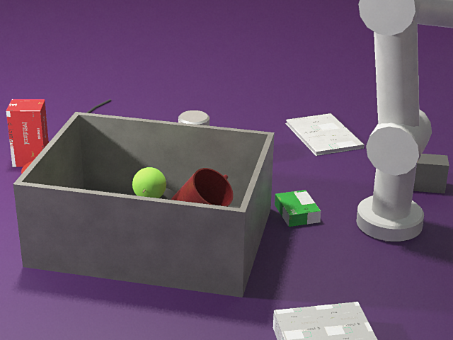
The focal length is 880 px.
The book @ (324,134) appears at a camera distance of 2.03 m.
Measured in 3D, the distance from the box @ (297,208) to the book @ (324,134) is 0.37 m.
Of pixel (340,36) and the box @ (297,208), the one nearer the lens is the box @ (297,208).
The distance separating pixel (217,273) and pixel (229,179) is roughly 0.29 m.
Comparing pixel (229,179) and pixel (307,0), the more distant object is pixel (307,0).
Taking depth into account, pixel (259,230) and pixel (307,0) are 1.51 m apart.
